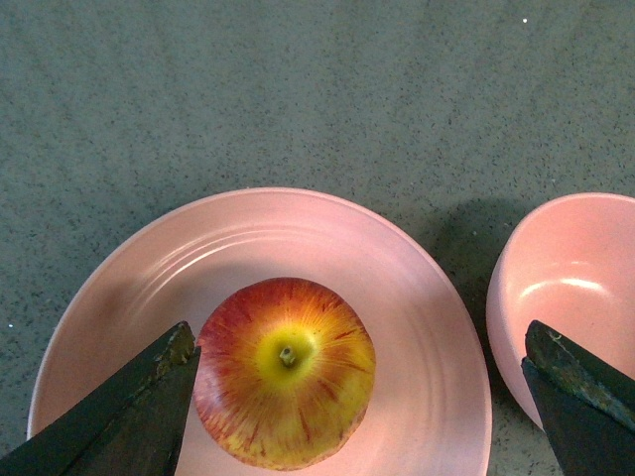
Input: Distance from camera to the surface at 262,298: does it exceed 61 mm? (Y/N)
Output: Y
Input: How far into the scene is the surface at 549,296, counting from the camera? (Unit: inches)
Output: 9 in
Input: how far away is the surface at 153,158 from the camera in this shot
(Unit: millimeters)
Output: 267 mm
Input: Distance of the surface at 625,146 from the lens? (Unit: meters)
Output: 0.31 m
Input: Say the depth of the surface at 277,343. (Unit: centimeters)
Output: 14 cm
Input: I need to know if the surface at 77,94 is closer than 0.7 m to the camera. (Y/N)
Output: Y
